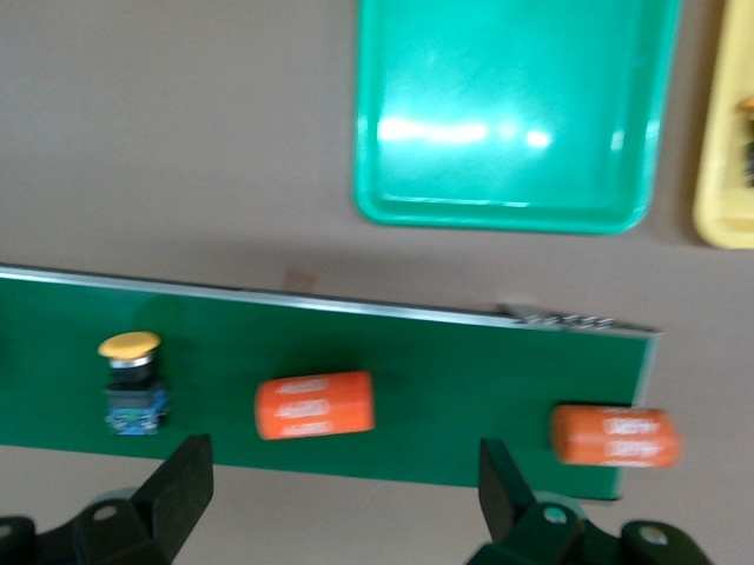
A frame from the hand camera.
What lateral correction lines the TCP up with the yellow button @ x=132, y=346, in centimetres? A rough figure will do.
18 centimetres left to line up with the yellow button @ x=132, y=346.
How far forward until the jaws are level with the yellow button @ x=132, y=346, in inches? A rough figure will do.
7 inches more.
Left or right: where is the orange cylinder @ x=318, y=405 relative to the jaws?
For the orange cylinder @ x=318, y=405, it's left.
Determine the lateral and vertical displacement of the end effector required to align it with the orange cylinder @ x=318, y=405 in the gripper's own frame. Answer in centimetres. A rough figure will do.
In the gripper frame, pointing the fingers straight at the orange cylinder @ x=318, y=405 calls for a shift of 3 centimetres left and 5 centimetres down.
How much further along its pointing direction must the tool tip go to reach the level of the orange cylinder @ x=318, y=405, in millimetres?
Close to 171 millimetres.
